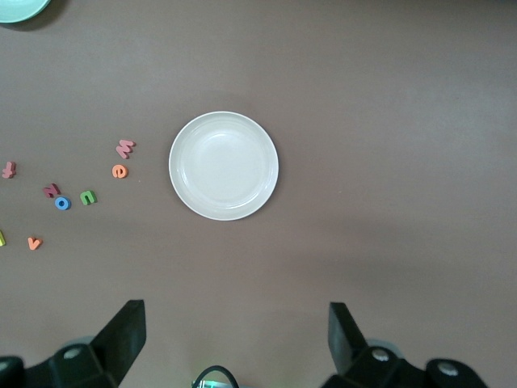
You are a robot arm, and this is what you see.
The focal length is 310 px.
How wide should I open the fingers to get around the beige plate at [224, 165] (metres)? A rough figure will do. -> 0.20 m
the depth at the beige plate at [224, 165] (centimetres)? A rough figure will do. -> 59 cm
